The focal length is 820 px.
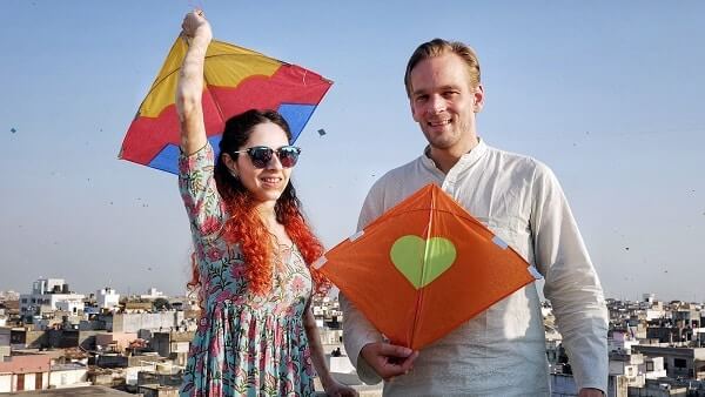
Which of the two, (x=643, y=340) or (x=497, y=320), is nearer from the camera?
(x=497, y=320)

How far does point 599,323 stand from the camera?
2.85 meters

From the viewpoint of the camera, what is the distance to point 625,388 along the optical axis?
61.1 feet

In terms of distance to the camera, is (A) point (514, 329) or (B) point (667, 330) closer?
(A) point (514, 329)

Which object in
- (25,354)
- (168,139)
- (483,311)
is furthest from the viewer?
(25,354)

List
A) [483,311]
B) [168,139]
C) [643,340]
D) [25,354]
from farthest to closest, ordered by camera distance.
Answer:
[643,340] → [25,354] → [168,139] → [483,311]

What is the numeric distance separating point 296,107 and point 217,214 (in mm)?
956

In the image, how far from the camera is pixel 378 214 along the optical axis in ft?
10.7

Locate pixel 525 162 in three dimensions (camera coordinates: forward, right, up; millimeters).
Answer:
(3043, 645, 133)

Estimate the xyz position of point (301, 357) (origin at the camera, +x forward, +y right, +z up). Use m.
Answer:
(3.15, -0.20, -0.61)

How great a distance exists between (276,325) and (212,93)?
1262 millimetres

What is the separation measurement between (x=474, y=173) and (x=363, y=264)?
537 millimetres

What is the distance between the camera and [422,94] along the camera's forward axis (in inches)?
117

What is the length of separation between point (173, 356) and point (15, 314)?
1272 inches

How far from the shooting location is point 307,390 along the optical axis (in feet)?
10.3

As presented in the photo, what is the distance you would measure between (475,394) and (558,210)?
716 mm

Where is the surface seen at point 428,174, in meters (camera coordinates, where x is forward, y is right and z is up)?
(3.17, 0.29, 0.09)

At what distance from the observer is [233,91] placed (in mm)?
3775

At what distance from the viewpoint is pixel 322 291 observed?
3330mm

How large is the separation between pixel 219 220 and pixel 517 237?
1.09 m

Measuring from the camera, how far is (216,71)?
3762 millimetres

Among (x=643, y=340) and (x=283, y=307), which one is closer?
(x=283, y=307)

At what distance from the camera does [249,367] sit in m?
2.97
